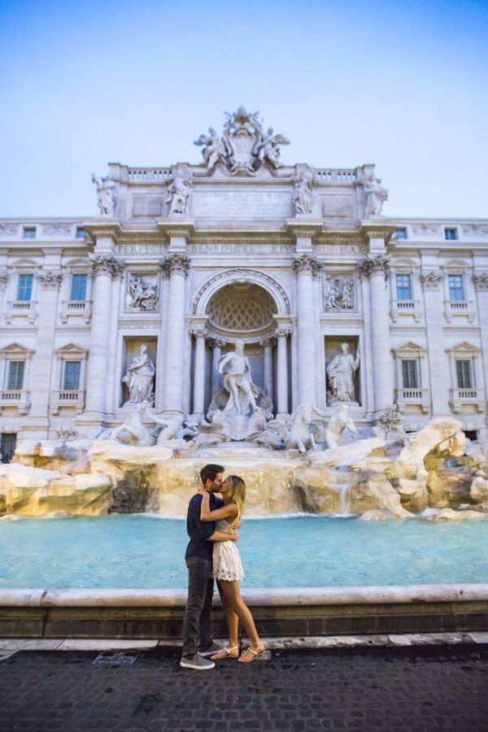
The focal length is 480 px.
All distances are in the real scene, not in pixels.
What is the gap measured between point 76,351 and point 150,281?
5.10m

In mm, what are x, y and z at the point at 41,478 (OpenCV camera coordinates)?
(-5440, 3020, 12750)

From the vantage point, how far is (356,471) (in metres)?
13.1

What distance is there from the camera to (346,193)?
24906mm

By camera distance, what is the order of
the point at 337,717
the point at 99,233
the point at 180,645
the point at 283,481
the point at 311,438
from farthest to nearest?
the point at 99,233 > the point at 311,438 > the point at 283,481 > the point at 180,645 > the point at 337,717

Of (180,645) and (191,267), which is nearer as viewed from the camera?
(180,645)

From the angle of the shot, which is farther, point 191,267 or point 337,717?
point 191,267

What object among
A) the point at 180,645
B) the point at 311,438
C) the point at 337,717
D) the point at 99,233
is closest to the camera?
the point at 337,717

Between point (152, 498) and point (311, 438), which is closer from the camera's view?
point (152, 498)

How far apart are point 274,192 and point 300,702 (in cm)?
2436

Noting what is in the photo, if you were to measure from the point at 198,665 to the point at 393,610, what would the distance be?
69.7 inches

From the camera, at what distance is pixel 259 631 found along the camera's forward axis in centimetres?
420

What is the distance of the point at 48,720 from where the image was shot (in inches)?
116

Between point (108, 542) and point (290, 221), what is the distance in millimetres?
17982

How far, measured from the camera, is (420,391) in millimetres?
23422

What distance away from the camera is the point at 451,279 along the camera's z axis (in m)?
25.2

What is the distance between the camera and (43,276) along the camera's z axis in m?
24.7

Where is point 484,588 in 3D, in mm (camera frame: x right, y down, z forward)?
(2173, 2011, 4301)

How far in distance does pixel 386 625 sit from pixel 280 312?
1956 centimetres

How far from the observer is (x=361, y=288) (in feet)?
77.7

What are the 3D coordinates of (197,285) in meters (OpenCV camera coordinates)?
(-2.31, -4.00, 23.50)

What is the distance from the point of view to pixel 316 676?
3512 millimetres

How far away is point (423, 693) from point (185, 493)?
10.2 m
